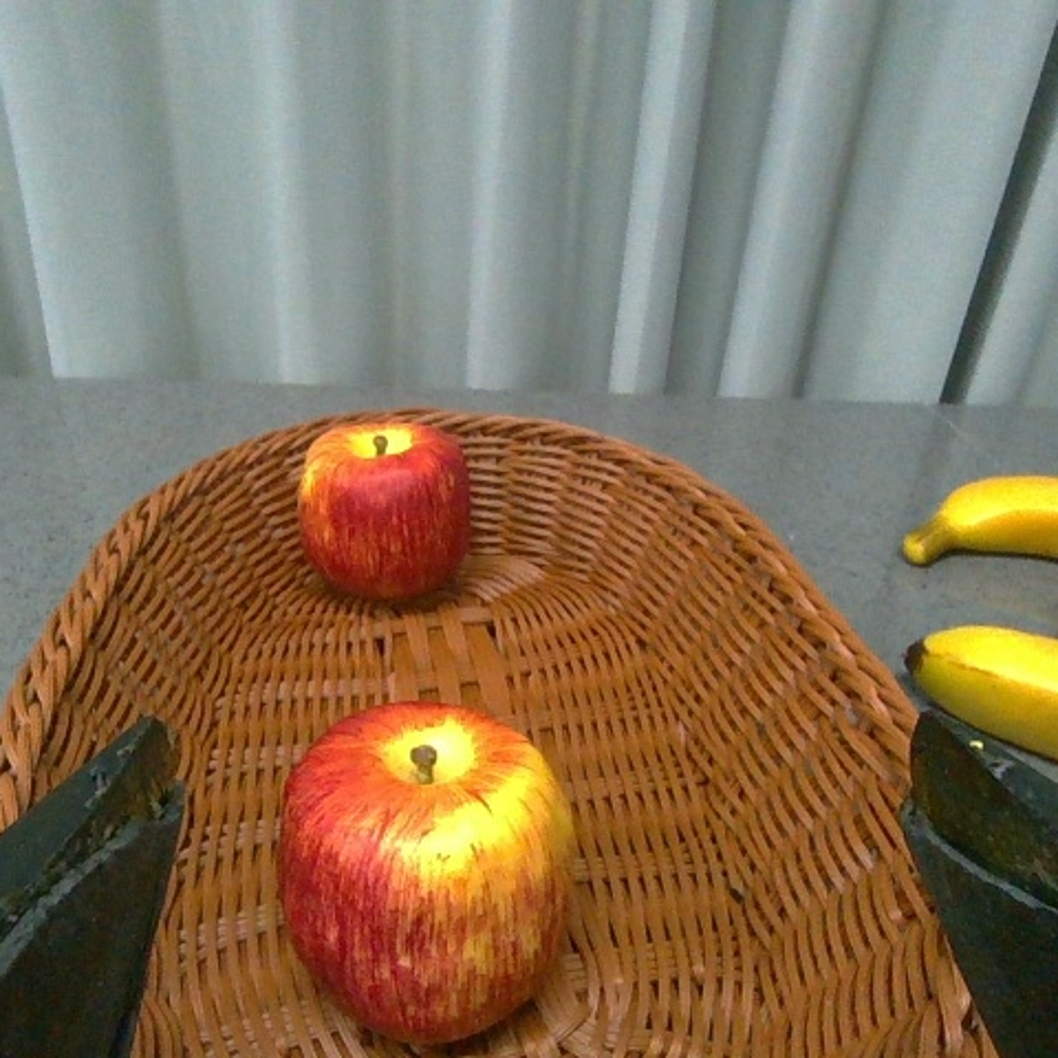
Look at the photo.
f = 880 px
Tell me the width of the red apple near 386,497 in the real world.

Just about 6.6 cm.

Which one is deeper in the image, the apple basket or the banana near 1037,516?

It would be the banana.

